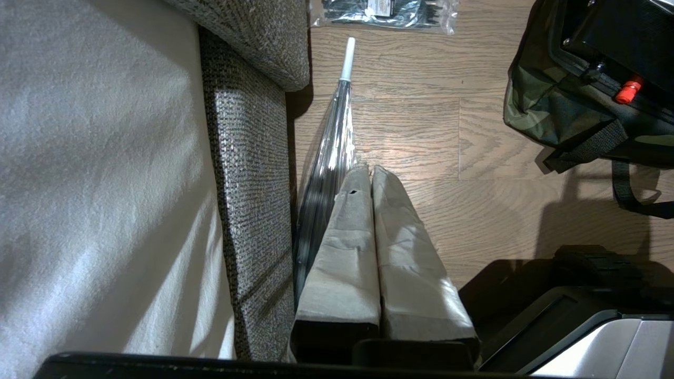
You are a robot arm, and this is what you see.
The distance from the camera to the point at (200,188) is 0.211 meters.
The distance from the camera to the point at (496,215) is 0.550 meters.
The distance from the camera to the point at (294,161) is 0.559 meters.
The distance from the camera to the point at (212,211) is 0.227 meters.
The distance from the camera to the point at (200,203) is 0.210 meters.
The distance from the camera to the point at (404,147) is 0.549 meters.
